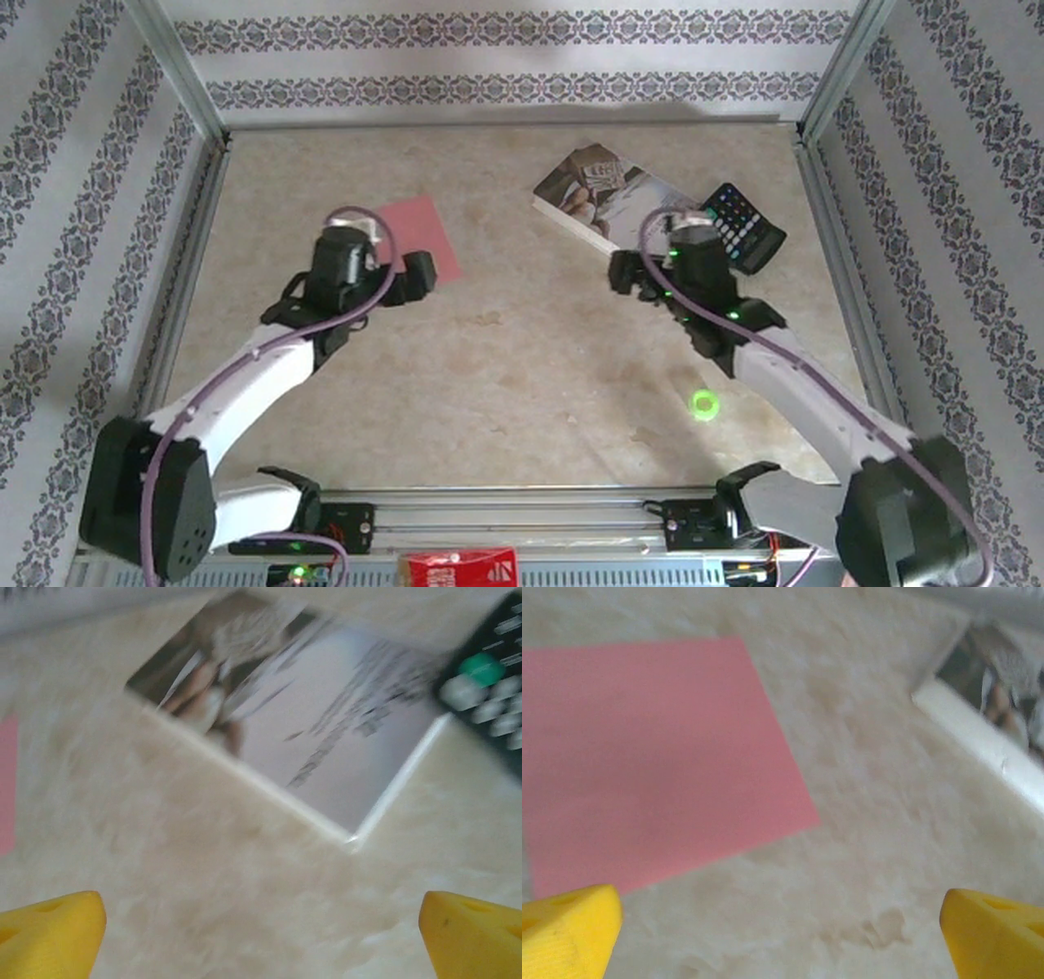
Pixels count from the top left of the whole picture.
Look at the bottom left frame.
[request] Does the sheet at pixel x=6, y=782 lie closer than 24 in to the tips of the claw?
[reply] yes
